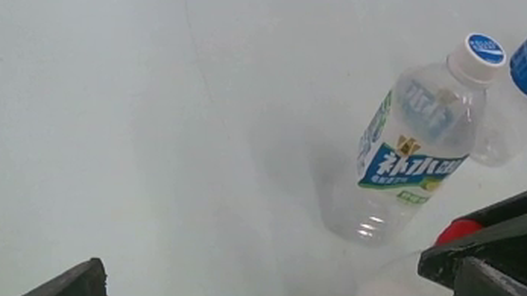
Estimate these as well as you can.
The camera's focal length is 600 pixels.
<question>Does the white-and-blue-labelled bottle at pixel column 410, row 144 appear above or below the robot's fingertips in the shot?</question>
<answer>above</answer>
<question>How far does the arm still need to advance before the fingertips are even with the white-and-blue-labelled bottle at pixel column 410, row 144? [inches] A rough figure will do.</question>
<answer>8 in</answer>
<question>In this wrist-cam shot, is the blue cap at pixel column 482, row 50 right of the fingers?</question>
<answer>yes</answer>
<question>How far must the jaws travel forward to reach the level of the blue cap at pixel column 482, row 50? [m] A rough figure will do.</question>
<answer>0.22 m</answer>
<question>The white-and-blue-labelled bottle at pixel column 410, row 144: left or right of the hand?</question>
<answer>right</answer>
